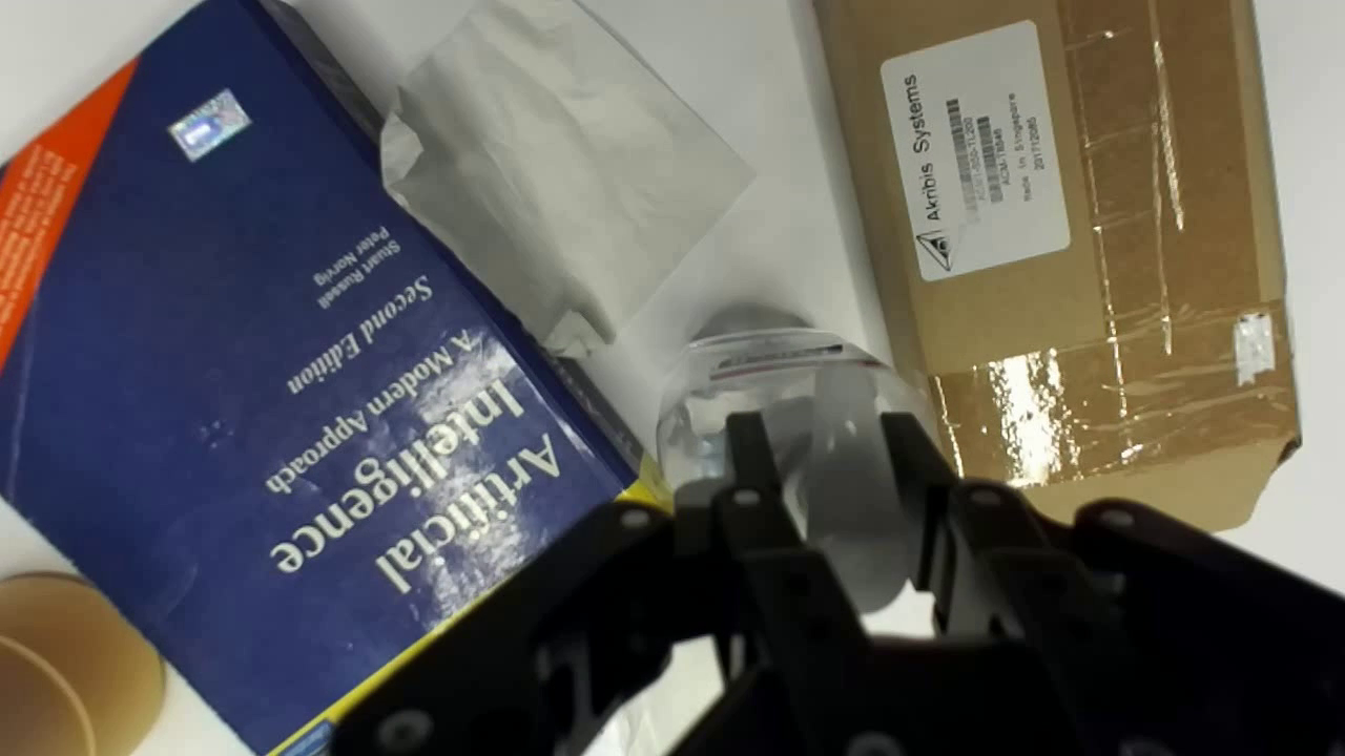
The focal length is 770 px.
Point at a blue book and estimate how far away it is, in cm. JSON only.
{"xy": [306, 447], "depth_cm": 27.9}
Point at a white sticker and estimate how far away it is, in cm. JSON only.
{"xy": [969, 106], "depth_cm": 26.1}
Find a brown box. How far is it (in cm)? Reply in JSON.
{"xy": [1099, 350], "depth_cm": 28.0}
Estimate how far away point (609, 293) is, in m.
0.315
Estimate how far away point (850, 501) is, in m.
0.171
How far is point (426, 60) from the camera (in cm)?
29.5
